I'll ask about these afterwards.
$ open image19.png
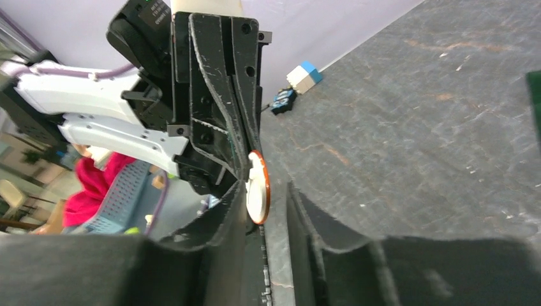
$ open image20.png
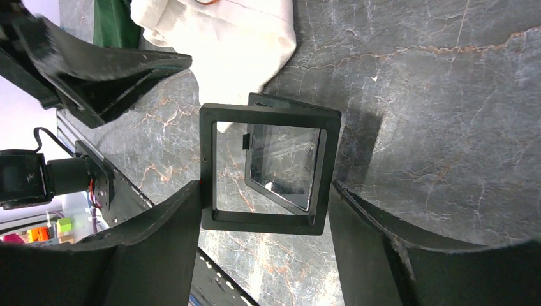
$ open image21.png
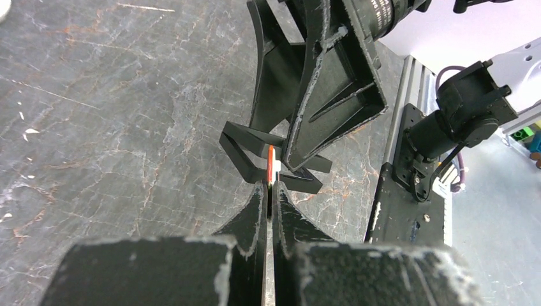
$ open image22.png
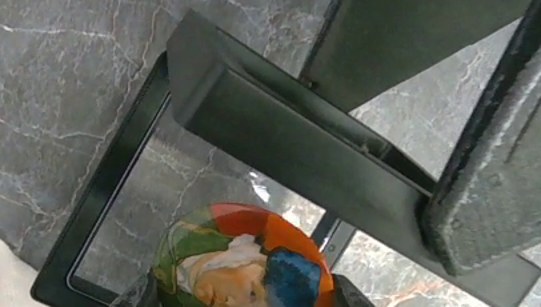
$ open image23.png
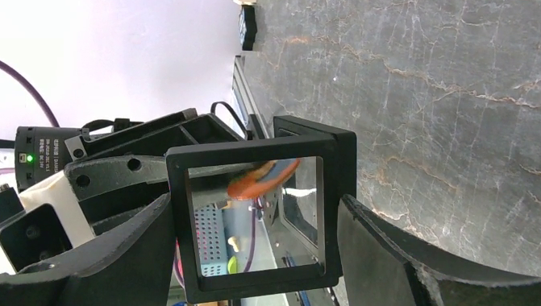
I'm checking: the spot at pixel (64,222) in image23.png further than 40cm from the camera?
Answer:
No.
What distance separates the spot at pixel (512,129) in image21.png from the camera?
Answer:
66.3cm.
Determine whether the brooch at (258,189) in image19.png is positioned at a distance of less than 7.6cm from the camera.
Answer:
No.
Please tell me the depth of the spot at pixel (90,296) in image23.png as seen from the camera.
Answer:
6.7cm.
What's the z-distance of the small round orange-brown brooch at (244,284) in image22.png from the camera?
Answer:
12.9cm.
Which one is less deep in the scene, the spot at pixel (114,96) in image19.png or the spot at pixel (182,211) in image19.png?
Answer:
The spot at pixel (114,96) in image19.png.
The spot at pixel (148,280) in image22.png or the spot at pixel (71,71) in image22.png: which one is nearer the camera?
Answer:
The spot at pixel (148,280) in image22.png.
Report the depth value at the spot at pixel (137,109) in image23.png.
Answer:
77.2cm.
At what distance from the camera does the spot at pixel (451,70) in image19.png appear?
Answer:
41.8cm.
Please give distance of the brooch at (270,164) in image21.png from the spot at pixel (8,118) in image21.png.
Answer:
23.3cm.
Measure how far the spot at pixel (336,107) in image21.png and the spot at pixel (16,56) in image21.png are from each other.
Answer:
29.6cm.
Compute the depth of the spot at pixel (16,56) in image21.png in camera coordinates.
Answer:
25.5cm.
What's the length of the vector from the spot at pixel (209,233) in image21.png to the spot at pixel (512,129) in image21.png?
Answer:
76.9cm.
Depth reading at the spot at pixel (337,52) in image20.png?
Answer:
15.8cm.
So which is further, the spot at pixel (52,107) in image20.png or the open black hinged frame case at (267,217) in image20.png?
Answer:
The spot at pixel (52,107) in image20.png.
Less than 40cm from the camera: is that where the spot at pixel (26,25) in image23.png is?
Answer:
No.
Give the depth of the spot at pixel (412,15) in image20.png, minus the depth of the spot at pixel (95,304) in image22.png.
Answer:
-3.3cm.
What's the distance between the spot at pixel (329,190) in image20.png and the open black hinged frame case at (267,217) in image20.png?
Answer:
3.7cm.
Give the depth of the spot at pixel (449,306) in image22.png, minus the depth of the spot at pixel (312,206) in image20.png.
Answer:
5.9cm.
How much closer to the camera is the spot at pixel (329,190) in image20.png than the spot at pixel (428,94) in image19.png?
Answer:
27.5cm.
